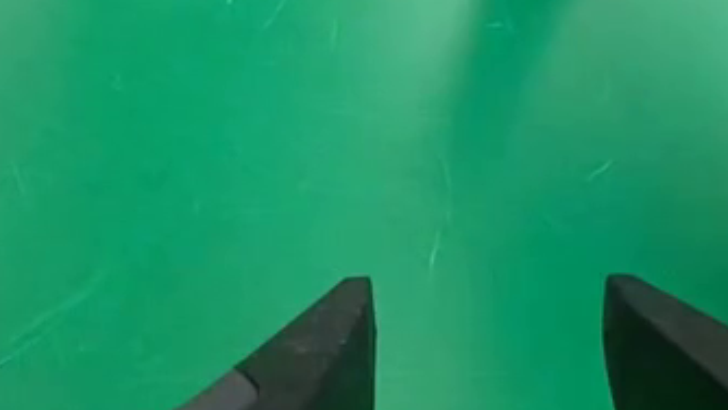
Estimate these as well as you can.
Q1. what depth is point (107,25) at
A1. 31.1 centimeters

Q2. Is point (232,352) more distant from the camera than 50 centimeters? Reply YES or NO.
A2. NO

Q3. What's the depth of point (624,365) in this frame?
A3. 9.3 centimeters

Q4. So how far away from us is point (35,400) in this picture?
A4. 21.9 centimeters

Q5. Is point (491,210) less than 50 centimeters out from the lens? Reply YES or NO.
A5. YES

